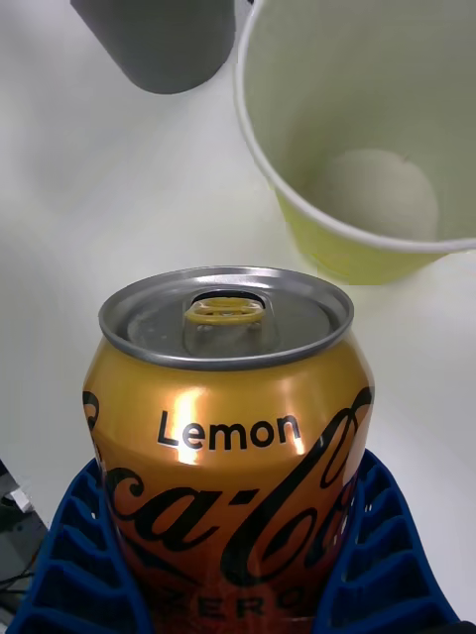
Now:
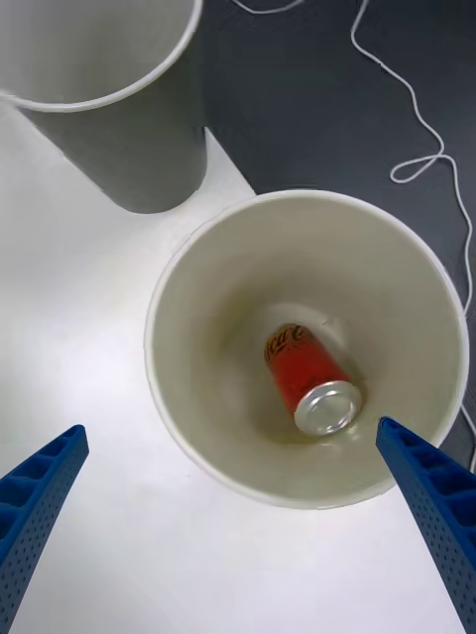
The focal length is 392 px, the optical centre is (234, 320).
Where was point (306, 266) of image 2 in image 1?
[384, 69]
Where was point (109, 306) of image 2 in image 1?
[162, 199]
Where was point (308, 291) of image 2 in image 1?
[381, 122]
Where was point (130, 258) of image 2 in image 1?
[173, 145]
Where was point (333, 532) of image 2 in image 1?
[453, 383]
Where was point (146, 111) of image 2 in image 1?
out of view
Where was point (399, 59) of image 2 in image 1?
out of view
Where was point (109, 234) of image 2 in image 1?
[145, 127]
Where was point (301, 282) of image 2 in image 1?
[375, 105]
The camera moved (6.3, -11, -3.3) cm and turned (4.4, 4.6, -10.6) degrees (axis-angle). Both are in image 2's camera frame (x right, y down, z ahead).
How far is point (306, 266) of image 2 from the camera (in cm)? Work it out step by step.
In image 1: (384, 69)
Lens distortion: too large to triangulate
Depth ≈ 38.2 cm
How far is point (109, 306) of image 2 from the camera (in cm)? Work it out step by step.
In image 1: (162, 199)
Lens distortion: small
Without the rotation = (162, 199) rotated by (-4.4, -4.6, 10.6) degrees = (152, 216)
Parallax in y = 216 − 306 = -90 px
Pixels from centre = 216 − 320 = -104 px
Depth = (focal length × move down − pixels from centre × move ahead) ÷ parallax = (392 × (-11) − (-104) × (-3.3)) ÷ (-90) = (-4312 − 343.2) ÷ (-90) = -4655.2 ÷ (-90) = 51.7 cm
